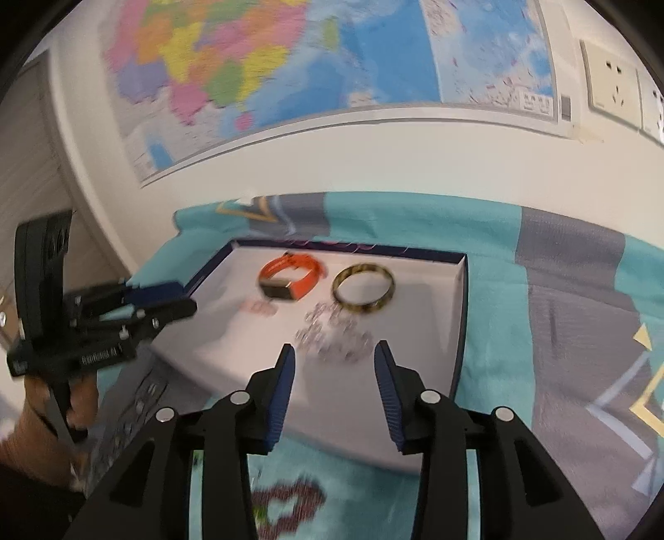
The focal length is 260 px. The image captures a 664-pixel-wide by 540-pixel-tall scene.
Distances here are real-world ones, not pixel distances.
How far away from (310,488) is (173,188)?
25.30 inches

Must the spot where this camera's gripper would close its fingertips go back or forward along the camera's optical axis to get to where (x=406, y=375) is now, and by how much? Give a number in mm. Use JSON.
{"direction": "back", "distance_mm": 39}

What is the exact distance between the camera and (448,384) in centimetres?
16.0

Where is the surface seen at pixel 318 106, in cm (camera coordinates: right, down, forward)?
(-1.8, -22.3, 25.8)

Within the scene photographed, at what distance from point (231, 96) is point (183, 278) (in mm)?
295

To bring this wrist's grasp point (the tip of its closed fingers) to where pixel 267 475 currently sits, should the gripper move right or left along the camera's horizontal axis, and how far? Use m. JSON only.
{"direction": "left", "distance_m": 0.048}

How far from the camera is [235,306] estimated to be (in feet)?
0.889

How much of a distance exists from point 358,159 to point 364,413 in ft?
0.922

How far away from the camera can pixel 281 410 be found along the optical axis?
8.2 centimetres

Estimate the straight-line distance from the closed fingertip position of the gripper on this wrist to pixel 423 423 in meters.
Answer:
0.067

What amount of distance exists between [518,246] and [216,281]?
37.9cm

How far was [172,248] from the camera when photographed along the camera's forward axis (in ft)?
1.530

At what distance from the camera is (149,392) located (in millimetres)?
206

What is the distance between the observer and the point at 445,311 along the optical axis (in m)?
0.206

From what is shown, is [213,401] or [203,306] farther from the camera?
[203,306]

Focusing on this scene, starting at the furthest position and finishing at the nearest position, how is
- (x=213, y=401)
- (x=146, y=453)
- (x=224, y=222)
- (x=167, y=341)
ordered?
(x=224, y=222) > (x=167, y=341) > (x=213, y=401) > (x=146, y=453)

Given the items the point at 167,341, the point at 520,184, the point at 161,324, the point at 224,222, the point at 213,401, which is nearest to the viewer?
the point at 161,324

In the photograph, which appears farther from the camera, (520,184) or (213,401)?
(520,184)

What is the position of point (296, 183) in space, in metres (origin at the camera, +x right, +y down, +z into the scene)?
(-0.055, -0.155, 0.356)

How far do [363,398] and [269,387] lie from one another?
10.7 cm

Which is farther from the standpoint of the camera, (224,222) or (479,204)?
(224,222)

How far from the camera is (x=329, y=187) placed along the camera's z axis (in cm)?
33.7

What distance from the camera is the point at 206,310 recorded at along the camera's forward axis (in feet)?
0.913

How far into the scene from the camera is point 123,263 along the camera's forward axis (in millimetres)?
1065

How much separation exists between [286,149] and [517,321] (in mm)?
351

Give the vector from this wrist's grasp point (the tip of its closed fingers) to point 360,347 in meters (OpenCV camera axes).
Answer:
(0.021, 0.012, 0.072)

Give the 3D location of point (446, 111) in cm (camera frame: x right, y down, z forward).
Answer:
(12.0, -18.6, 20.3)
